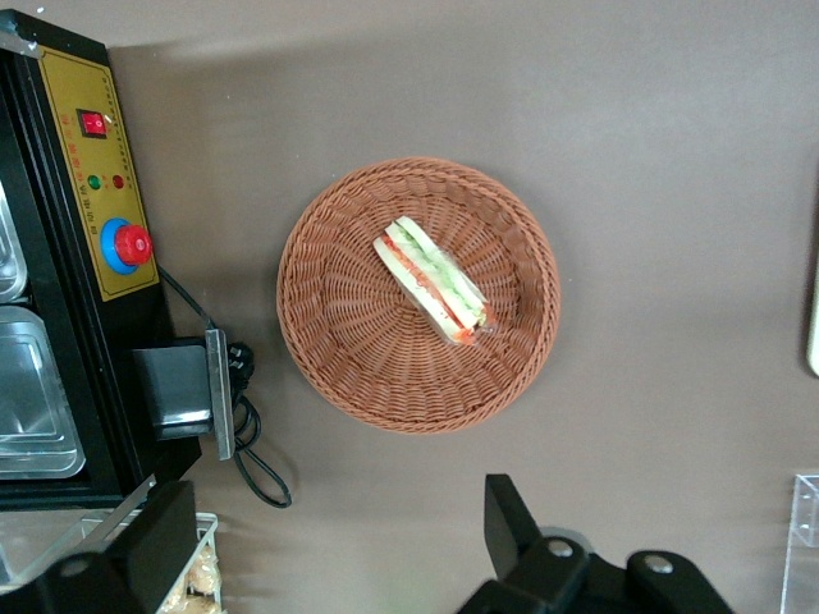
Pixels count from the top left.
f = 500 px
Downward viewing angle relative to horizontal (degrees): 74°
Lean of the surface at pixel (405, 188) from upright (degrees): 35°
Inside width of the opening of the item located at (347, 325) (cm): 27.3 centimetres
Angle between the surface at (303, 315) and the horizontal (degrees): 57°
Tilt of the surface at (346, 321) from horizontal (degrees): 2°
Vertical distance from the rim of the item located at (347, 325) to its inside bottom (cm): 4.3 centimetres
